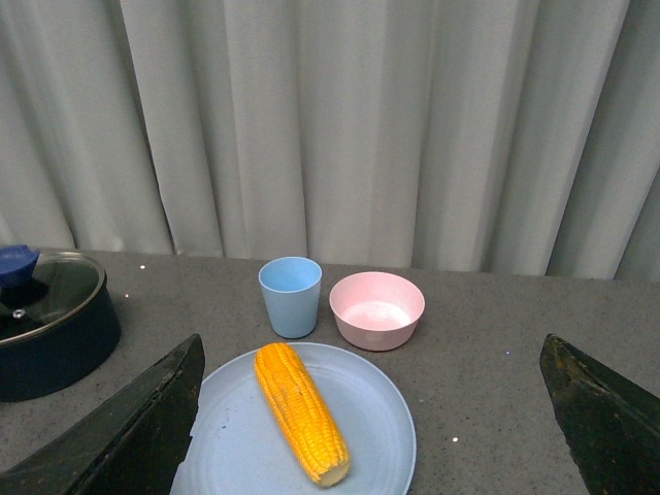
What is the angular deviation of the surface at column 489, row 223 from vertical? 2°
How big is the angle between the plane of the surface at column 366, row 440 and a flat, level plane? 1°
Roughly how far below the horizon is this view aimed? 30°
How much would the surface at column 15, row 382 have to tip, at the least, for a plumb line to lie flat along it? 9°
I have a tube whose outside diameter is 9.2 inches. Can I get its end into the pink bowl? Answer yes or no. No
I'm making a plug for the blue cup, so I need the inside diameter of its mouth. 2.8 inches
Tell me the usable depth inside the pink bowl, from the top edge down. 1.6 inches
